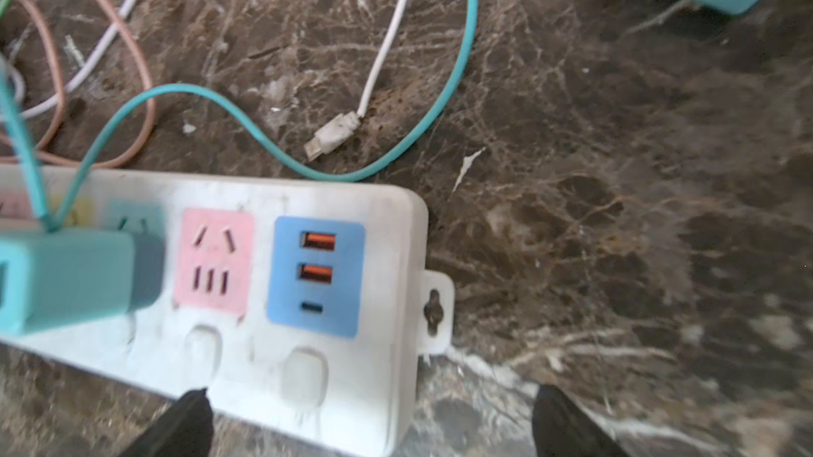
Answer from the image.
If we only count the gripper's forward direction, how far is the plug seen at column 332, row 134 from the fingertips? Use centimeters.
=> Roughly 8.7 cm.
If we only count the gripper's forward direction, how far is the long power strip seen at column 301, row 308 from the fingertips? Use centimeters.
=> Roughly 3.5 cm.
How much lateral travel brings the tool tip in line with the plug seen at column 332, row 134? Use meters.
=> 0.014 m to the left, more or less.
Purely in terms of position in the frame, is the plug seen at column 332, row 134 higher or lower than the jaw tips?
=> In the frame, the plug seen at column 332, row 134 appears higher than the jaw tips.
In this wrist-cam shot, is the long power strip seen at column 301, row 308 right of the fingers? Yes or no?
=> No
